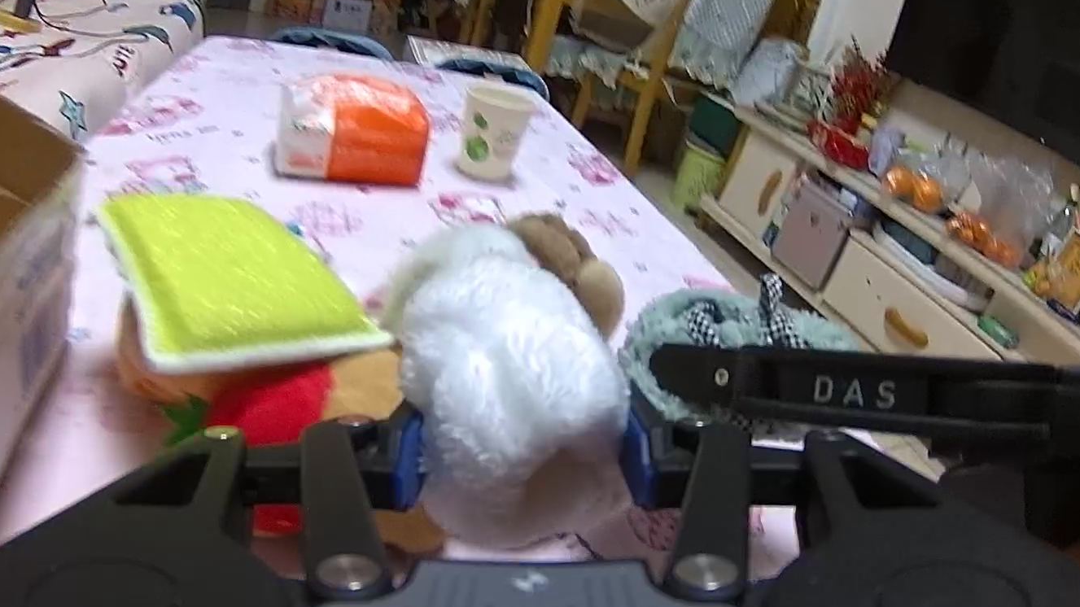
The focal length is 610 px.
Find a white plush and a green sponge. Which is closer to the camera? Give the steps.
White plush: at (516, 384), depth ≈ 11.5 cm
Green sponge: at (227, 289), depth ≈ 16.6 cm
Compare the depths: 11.5 < 16.6
Closer: white plush
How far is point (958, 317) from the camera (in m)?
0.971
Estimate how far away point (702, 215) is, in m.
1.774
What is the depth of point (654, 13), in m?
1.703
